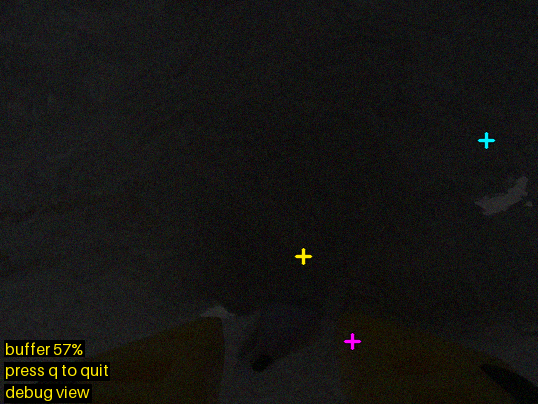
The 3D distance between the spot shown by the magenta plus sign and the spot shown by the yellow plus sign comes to 0.024 m.
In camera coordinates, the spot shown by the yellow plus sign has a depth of 0.092 m.
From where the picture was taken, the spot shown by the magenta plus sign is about 0.077 m away.
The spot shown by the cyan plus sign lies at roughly 0.074 m from the camera.
